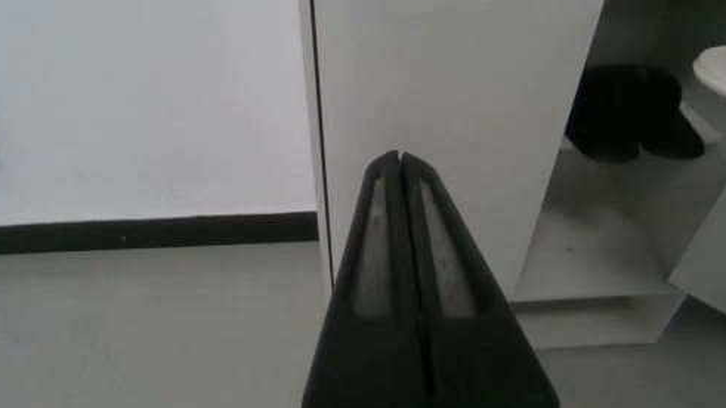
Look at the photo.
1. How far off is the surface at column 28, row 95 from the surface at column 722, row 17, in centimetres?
86.8 cm
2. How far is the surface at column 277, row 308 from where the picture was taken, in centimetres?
76.2 cm
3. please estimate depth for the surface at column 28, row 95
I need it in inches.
25.8 in
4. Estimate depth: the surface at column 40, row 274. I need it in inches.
32.0 in
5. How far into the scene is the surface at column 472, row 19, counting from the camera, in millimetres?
365 mm
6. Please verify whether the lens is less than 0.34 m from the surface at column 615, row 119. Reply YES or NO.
NO
